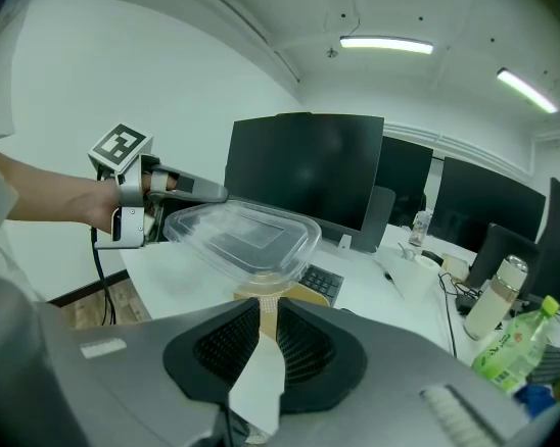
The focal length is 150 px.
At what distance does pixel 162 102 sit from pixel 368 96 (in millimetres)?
3154

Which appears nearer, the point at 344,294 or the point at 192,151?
the point at 344,294

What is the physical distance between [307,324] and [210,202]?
7.41 inches

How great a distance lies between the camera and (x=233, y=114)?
1670 mm

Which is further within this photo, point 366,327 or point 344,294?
point 344,294

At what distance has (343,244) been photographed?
0.564m

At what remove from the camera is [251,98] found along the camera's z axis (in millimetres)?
1818

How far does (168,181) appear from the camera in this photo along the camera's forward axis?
15.9cm

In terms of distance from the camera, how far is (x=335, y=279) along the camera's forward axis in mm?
367

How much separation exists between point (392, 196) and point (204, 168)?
5.723 feet

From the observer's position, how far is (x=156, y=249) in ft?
1.290

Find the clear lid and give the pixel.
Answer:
(243, 234)

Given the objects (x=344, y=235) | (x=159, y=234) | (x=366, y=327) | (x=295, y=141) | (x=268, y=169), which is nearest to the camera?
(x=366, y=327)

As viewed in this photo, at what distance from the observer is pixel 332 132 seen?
0.377m

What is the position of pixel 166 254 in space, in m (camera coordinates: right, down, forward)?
(-0.332, 0.091, 0.382)

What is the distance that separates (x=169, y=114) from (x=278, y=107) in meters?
1.907

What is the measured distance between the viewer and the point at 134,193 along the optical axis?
0.411ft

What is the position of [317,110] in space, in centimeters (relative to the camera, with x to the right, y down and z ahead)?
(77.4, -229.2, 270.7)
